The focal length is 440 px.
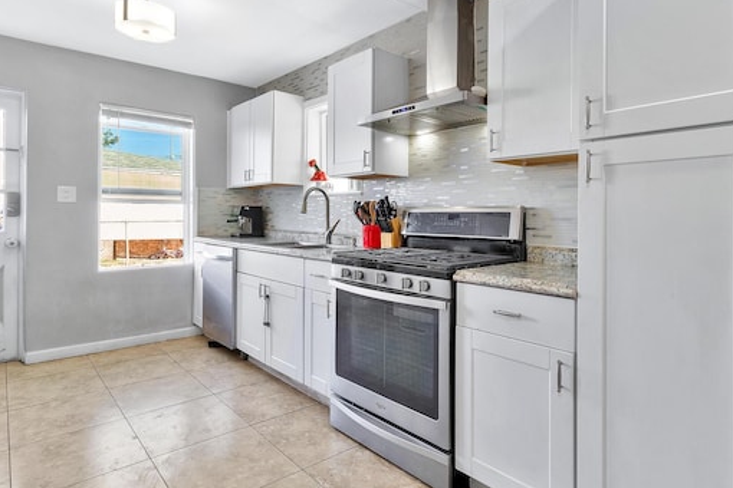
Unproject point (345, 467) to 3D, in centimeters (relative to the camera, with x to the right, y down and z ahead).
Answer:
(-10, 101, 206)

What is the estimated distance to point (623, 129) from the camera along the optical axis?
4.54ft

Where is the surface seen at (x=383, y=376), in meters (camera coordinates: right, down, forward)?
(0.07, 0.62, 2.13)

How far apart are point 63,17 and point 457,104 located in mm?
2649

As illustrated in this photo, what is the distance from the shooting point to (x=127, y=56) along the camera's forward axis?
3477 millimetres

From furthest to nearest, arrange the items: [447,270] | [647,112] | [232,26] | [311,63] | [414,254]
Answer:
1. [311,63]
2. [232,26]
3. [414,254]
4. [447,270]
5. [647,112]

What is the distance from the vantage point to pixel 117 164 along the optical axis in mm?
3628

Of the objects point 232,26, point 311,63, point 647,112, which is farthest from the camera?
point 311,63

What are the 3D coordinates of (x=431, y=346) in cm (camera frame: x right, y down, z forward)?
(27, 43, 191)

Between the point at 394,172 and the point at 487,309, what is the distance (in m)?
1.32

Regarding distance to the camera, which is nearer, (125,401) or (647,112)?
(647,112)

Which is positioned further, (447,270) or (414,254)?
(414,254)

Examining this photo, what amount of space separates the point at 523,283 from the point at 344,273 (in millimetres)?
932

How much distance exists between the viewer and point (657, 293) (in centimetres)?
134

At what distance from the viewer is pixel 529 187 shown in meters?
2.28

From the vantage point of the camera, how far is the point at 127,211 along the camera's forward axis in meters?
3.72

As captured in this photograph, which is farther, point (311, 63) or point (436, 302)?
point (311, 63)

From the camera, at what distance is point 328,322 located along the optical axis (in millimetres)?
2508

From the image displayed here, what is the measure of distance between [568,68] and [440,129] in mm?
944

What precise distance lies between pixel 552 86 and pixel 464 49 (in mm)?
663

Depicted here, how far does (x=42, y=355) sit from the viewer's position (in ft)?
10.8

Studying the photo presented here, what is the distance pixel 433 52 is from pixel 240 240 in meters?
2.19

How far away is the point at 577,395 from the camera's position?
1.52 metres
